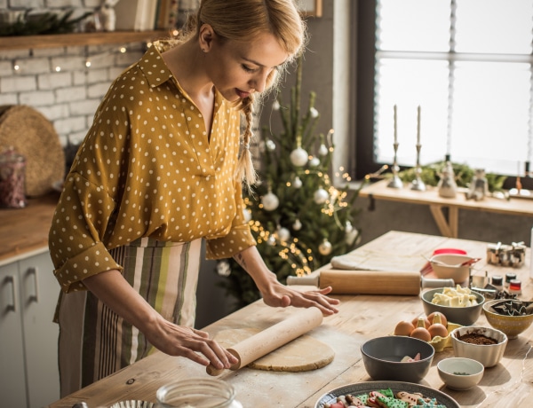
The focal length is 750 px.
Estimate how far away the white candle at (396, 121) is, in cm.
343.5
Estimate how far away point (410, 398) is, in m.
1.503
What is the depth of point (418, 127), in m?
3.396
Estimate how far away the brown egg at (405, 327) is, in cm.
183.1
